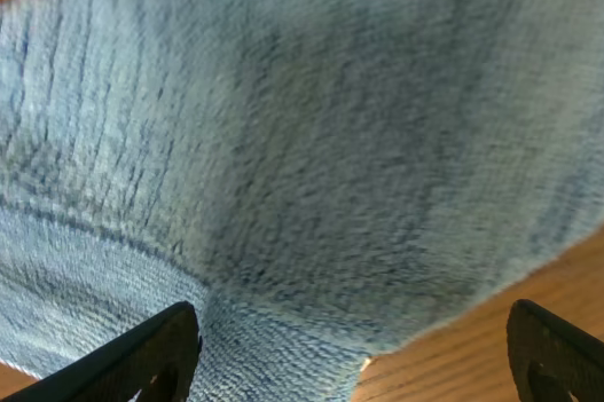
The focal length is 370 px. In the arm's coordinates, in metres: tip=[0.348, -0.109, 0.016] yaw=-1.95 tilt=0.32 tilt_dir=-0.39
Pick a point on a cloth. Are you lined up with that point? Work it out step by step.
Cloth: pixel (308, 159)
Where the gripper would land: (346, 299)
Gap right in the picture ≈ -0.012 m
Gap up in the picture ≈ 0.043 m
Picture right, in the arm's axes = (cos(yaw), sin(yaw)) = (cos(-1.95), sin(-1.95)) = (-0.370, -0.929)
Picture up, in the arm's axes = (-sin(yaw), cos(yaw)) = (0.929, -0.370)
Move = gap right × picture right + gap up × picture up = -0.012 × (-0.370, -0.929) + 0.043 × (0.929, -0.370) = (0.044, -0.005) m
Target = tip + move = (0.348, -0.109) + (0.044, -0.005) = (0.392, -0.114) m
Distance to move = √(0.044² + (-0.005)²) = 0.044 m
Lined up (within 0.02 m)? 0.044 ≥ 0.02, so no
